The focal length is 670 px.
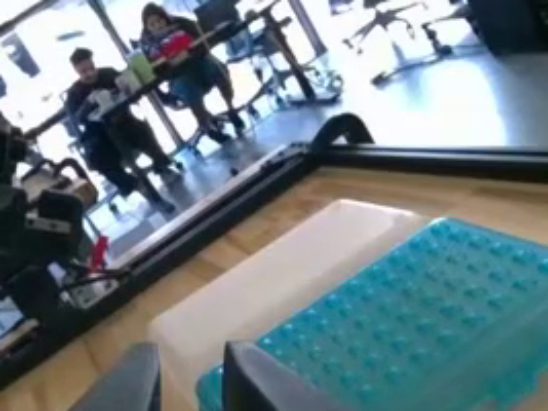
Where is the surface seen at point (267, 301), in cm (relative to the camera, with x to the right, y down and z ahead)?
(-0.5, 6.6, 46.9)

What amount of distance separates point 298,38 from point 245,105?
2.009 ft

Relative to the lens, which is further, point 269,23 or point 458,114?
point 269,23

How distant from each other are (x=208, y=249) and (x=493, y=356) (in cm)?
44.8

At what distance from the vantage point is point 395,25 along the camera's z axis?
4.532 meters

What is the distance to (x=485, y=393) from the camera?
0.343 m

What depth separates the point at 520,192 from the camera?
0.533m

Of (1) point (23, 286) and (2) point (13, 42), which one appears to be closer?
(1) point (23, 286)

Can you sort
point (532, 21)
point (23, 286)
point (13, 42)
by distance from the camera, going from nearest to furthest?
point (23, 286) → point (532, 21) → point (13, 42)

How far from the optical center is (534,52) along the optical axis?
3629 millimetres

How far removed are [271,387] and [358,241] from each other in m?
0.420

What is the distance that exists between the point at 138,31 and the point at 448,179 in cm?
416.0

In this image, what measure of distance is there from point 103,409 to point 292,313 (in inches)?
14.74

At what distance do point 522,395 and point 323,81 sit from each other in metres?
4.429

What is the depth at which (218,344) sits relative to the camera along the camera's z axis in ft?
1.455

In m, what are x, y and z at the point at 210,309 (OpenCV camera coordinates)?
(-0.048, 0.077, 0.493)

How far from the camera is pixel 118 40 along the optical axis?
14.750ft

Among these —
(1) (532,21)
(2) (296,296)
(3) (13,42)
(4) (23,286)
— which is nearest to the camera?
(2) (296,296)

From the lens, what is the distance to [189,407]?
468 mm

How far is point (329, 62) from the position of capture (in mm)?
4701

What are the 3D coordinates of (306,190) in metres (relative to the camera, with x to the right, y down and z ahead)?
(0.033, -0.016, 0.770)

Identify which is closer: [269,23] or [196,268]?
[196,268]

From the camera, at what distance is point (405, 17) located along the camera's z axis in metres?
4.477
